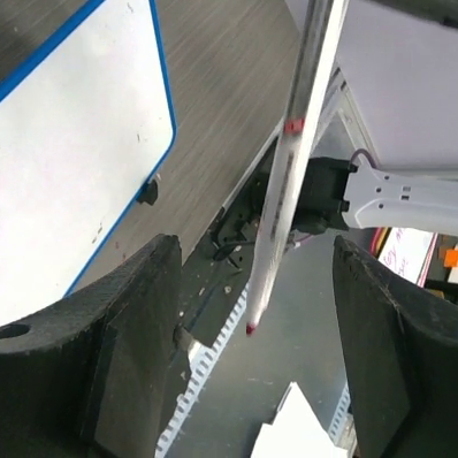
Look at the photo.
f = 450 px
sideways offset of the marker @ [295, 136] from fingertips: right 1.2 cm
